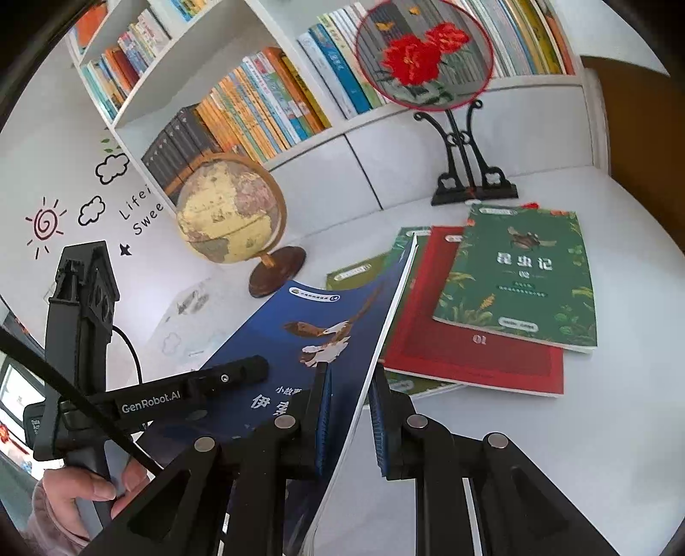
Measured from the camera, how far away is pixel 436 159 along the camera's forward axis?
0.404 metres

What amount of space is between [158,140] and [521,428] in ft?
2.677

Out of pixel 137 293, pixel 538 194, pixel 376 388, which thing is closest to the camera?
pixel 376 388

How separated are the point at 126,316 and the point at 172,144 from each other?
1334mm

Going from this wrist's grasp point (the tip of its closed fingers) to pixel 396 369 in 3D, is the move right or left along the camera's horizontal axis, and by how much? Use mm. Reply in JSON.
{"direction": "right", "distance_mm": 44}

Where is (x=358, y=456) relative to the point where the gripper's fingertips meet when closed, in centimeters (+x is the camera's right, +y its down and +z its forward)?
(1.0, 9.9, 7.7)

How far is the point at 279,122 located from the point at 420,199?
32.3 centimetres

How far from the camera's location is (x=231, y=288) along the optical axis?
59.7cm

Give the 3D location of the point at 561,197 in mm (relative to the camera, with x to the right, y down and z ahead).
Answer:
(343, -169, 289)

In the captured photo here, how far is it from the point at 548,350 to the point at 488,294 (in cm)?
8.4

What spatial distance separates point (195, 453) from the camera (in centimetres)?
6.0

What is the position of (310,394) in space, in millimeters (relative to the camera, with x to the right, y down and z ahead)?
(-14, 35, 96)

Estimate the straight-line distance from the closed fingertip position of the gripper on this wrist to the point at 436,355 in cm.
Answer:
12.3

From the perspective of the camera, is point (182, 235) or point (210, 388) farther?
point (182, 235)

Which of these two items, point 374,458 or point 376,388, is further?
point 374,458

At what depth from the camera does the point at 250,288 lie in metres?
0.505

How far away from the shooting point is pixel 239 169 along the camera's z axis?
35.1 centimetres

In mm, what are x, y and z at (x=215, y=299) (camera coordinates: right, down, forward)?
(-326, -11, 604)

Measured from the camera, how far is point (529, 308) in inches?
8.15

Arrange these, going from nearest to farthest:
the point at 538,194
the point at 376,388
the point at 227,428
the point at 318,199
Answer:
the point at 376,388, the point at 227,428, the point at 538,194, the point at 318,199

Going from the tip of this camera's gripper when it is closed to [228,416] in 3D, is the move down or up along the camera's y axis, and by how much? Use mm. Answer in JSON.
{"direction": "down", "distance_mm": 36}

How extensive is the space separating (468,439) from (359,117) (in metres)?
0.471

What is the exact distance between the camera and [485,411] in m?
0.183

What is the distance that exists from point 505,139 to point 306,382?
48.9cm

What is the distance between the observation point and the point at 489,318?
219 millimetres

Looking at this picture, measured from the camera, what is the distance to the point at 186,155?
46.2 cm

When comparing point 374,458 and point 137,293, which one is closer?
point 374,458
